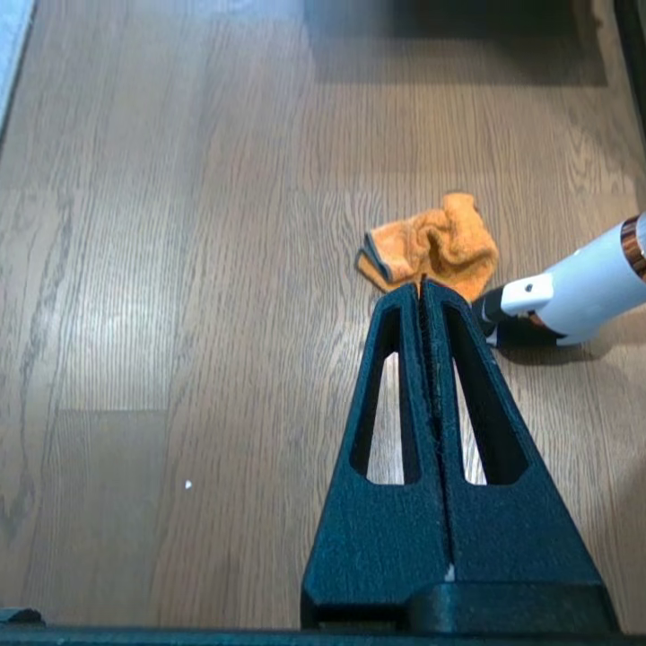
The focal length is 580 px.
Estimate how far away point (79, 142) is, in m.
0.794
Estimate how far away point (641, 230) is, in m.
0.512
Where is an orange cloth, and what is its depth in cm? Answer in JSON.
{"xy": [430, 243], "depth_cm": 71.4}
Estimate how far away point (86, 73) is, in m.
0.836
